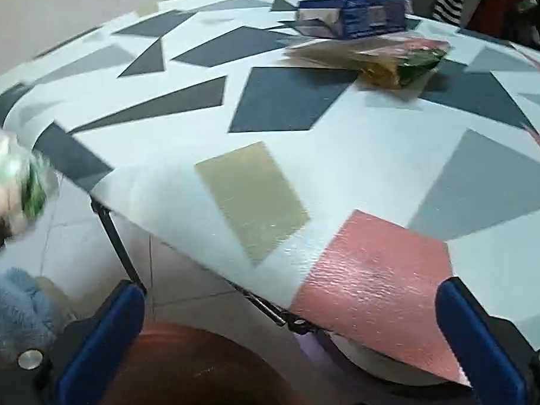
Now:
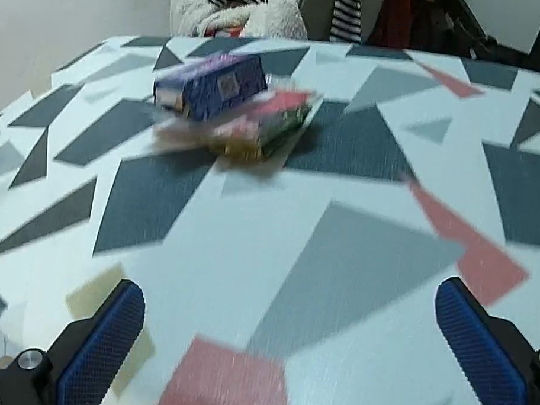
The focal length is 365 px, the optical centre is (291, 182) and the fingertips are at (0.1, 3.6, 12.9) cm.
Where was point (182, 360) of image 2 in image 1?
[340, 229]
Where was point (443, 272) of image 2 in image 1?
out of view
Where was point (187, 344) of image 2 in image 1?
[346, 216]
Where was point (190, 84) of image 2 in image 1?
[346, 3]
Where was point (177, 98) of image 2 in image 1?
[330, 14]
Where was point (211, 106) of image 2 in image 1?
[360, 27]
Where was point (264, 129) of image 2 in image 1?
[410, 56]
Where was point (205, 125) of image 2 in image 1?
[350, 46]
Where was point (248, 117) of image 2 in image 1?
[390, 48]
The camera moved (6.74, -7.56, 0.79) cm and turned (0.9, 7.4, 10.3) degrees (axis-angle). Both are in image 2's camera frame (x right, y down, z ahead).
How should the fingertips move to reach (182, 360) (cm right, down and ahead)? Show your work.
In image 1: (340, 229)
Lens distortion: too large to triangulate
Depth ≈ 18.3 cm
Right of the camera ≈ -6.2 cm
Down from the camera ≈ 10.1 cm
Offset = (right, down, depth) − fingertips = (-6.2, 10.1, 18.3) − (0.1, 3.6, 12.9) = (-6.3, 6.5, 5.4) cm
Is that point where the fingertips would close? no
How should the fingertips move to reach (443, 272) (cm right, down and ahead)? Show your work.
In image 1: out of view, so can't triangulate
Depth ≈ 21.9 cm
Right of the camera ≈ 10.0 cm
Down from the camera ≈ 5.9 cm
Offset = (right, down, depth) − fingertips = (10.0, 5.9, 21.9) − (0.1, 3.6, 12.9) = (9.9, 2.3, 9.0) cm
Is that point where the fingertips would close? no
